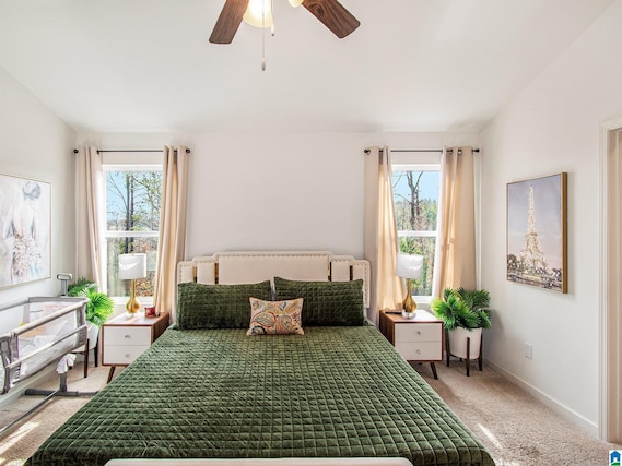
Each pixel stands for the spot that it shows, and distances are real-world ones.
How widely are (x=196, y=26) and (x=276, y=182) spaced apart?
1617 mm

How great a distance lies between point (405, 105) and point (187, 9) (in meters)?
2.01

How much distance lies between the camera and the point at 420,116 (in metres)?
3.37

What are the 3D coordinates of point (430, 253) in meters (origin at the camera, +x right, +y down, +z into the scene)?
(1.33, 0.23, 3.79)

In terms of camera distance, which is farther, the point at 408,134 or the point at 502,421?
the point at 408,134

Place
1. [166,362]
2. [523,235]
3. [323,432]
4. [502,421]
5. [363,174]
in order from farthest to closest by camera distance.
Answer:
1. [363,174]
2. [523,235]
3. [502,421]
4. [166,362]
5. [323,432]

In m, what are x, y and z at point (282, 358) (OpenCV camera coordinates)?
(-0.19, 0.82, 2.17)

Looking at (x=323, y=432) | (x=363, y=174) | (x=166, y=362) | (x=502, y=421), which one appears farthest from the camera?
(x=363, y=174)

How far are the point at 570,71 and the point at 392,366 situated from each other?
2.52m

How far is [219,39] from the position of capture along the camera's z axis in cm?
172

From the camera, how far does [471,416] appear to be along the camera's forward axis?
256 centimetres

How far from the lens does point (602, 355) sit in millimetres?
2321

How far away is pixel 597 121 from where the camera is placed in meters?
2.34

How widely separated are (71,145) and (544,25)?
4310 millimetres

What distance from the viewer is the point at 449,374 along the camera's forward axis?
3275 mm

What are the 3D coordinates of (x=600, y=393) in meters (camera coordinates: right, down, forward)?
(1.96, 1.09, 2.33)

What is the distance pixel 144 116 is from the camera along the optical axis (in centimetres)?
322

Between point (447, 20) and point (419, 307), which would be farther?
point (419, 307)

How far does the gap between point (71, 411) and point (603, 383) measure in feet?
12.6

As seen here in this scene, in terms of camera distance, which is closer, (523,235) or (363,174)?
(523,235)

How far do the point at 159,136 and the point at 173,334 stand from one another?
2.14m

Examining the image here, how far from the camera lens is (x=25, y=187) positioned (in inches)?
109

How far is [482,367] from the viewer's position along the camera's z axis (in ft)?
11.4
